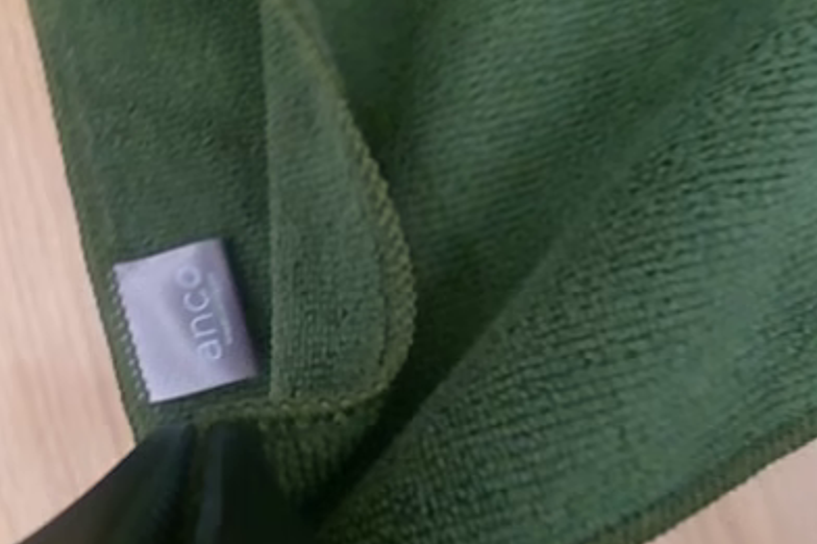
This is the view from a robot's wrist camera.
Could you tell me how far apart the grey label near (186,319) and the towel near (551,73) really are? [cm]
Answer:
About 10.2 cm apart.
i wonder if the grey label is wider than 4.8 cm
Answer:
No
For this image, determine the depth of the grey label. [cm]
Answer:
Around 18.0 cm.
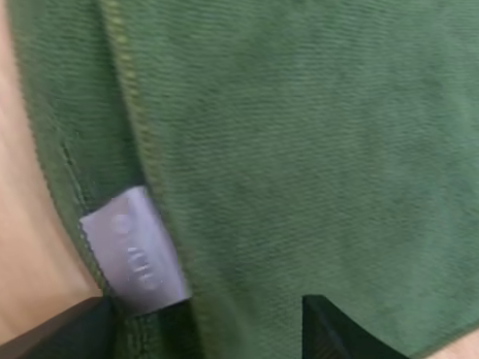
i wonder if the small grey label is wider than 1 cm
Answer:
Yes
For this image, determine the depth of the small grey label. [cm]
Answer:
Around 12.2 cm.
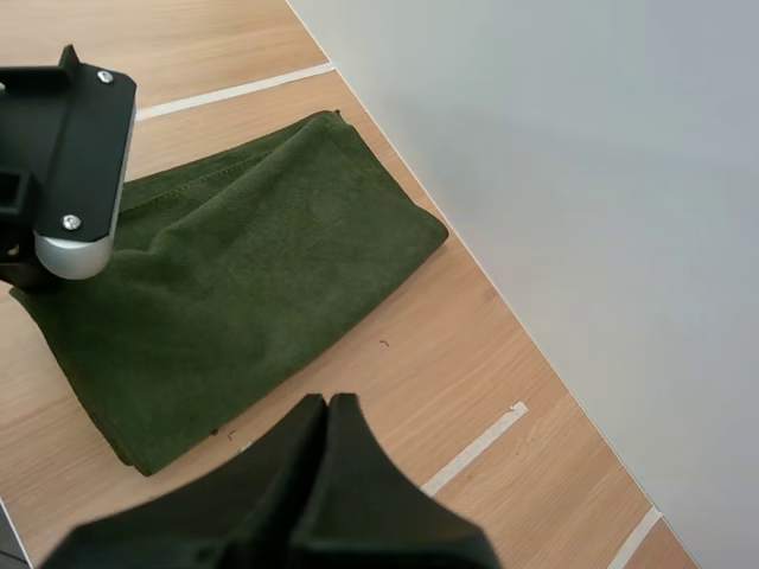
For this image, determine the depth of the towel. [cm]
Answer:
Around 39.6 cm.
